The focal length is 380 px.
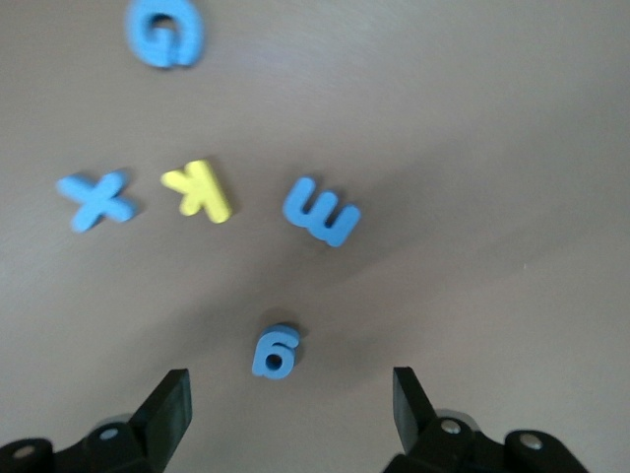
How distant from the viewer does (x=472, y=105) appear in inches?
7.30

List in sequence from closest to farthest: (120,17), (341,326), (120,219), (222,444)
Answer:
(120,17) → (120,219) → (341,326) → (222,444)

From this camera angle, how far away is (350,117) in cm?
18.7

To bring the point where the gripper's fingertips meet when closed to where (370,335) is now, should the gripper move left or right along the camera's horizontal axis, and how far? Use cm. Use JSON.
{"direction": "right", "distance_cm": 4.2}

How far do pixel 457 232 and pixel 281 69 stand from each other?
0.403ft

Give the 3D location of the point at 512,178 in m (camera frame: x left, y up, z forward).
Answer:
(-0.101, 0.031, 0.196)

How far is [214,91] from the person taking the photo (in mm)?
184

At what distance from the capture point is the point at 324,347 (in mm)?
227

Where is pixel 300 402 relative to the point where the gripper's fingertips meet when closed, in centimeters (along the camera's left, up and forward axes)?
(0.0, -4.4, 7.5)

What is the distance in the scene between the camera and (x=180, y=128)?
189 mm

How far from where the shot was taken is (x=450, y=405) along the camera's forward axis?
24.0cm

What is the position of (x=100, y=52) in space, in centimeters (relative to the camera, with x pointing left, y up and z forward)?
(10.2, 8.8, 17.8)

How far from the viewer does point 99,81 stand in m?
0.18

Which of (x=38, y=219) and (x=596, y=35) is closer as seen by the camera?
(x=596, y=35)

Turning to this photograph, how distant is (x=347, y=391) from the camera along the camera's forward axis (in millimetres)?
237

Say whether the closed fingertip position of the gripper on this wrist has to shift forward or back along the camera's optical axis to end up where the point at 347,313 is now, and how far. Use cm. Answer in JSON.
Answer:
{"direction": "forward", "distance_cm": 5.6}

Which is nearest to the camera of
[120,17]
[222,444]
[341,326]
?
[120,17]

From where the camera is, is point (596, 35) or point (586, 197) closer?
point (596, 35)

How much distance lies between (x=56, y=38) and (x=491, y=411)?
12.45 inches

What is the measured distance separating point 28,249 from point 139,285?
62 millimetres

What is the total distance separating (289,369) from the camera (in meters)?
0.22

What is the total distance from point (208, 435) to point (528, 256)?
225 millimetres

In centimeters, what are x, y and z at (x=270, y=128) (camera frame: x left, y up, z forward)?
(2.3, 5.4, 18.9)

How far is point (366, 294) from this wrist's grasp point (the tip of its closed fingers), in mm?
71

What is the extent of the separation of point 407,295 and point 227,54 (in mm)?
156

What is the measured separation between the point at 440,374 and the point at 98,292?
0.21m
